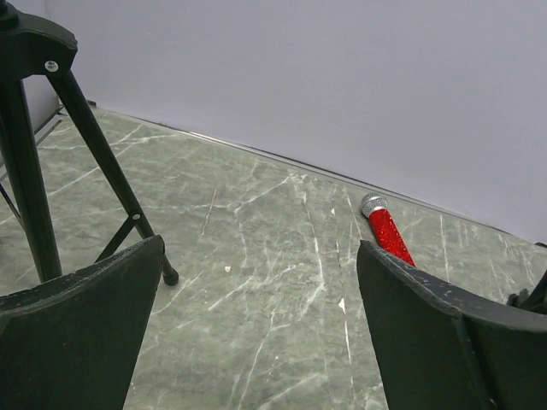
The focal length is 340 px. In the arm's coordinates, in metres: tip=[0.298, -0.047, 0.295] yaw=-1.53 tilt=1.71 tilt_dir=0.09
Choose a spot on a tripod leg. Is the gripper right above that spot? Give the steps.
Tripod leg: pixel (67, 89)
Where the gripper would land: below the picture
Error right in the picture: about -0.119 m
Error up in the picture: about 0.088 m
Picture right, in the arm's axes = (cos(yaw), sin(yaw)) = (cos(-1.53), sin(-1.53)) = (0.041, -0.999)
Picture up, in the arm's axes = (-sin(yaw), cos(yaw)) = (0.999, 0.041)
Move = error right * picture right + error up * picture up = -0.119 * (0.041, -0.999) + 0.088 * (0.999, 0.041) = (0.083, 0.122) m
Target = tip + move = (0.298, -0.047) + (0.083, 0.122) = (0.381, 0.075) m
Distance to move = sqrt(0.083^2 + 0.122^2) = 0.148 m
Lined up (within 0.02 m)? 0.148 >= 0.02, so no
